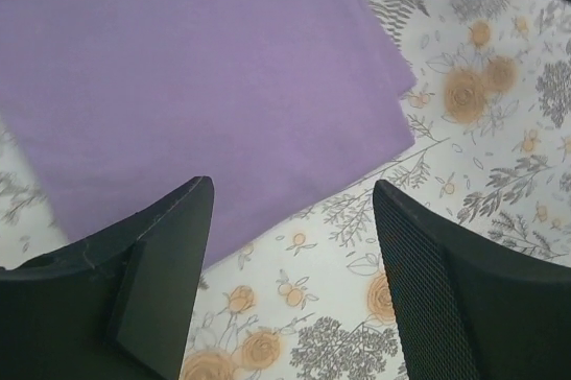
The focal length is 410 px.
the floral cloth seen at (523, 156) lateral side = Right.
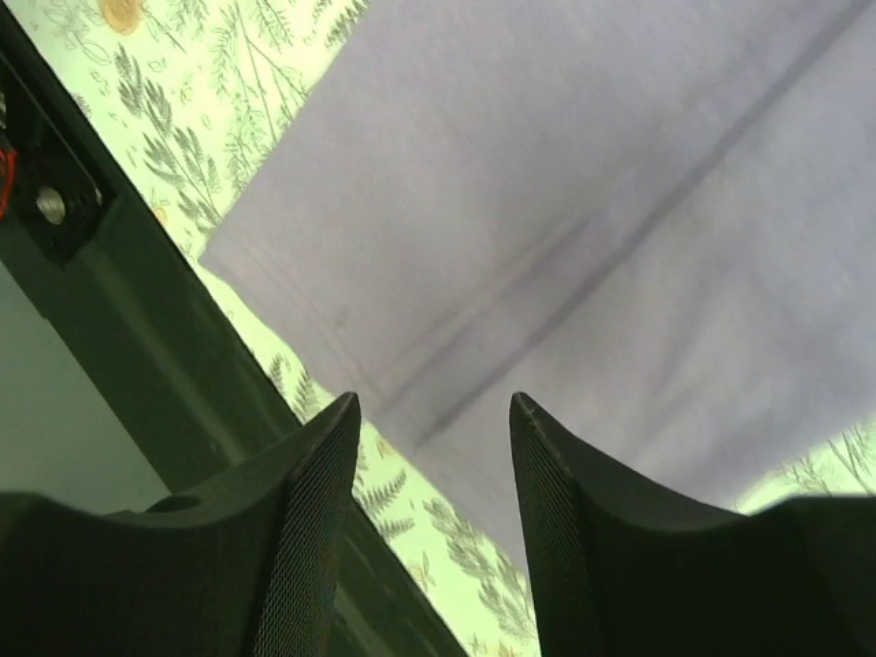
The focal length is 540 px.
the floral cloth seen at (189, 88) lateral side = Left.
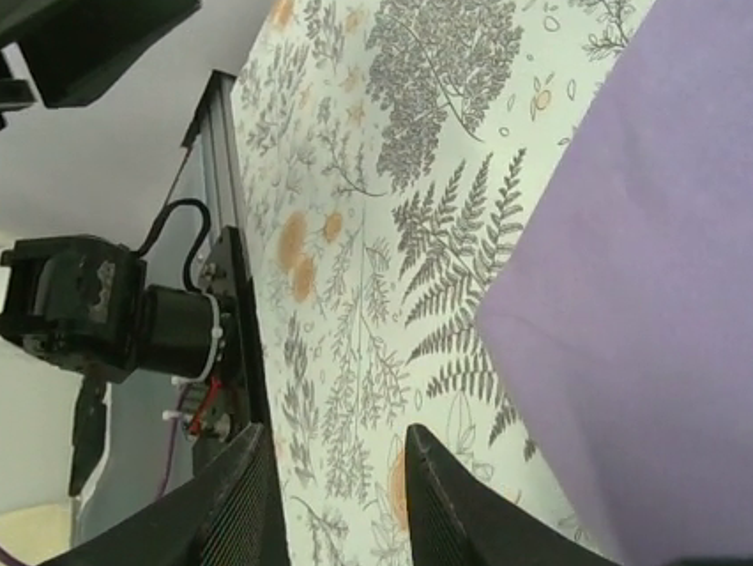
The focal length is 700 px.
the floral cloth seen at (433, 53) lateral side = Right.
